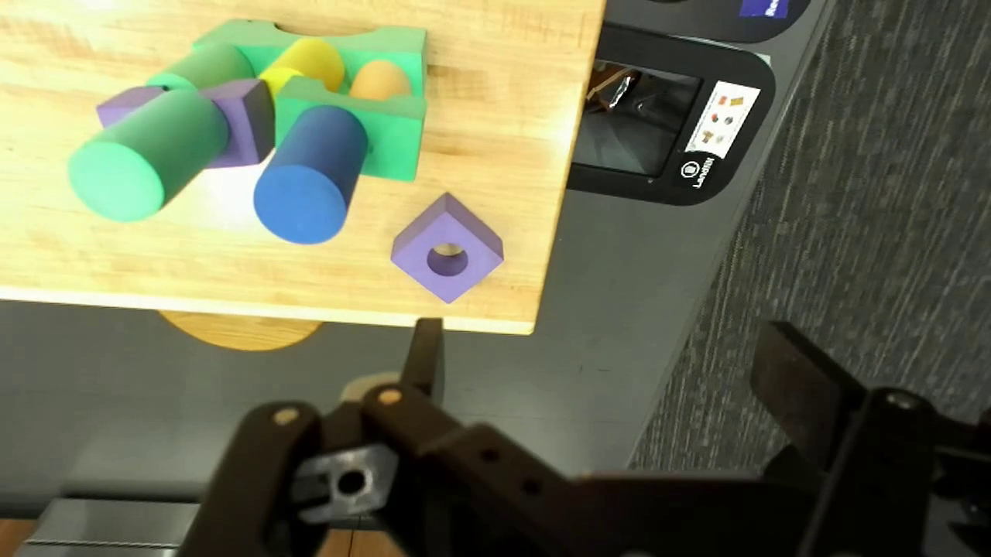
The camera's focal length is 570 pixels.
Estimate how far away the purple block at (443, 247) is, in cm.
52.5
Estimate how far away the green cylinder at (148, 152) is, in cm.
23.8
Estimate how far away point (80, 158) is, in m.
0.218
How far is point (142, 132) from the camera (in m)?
0.231
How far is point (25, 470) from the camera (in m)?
2.101
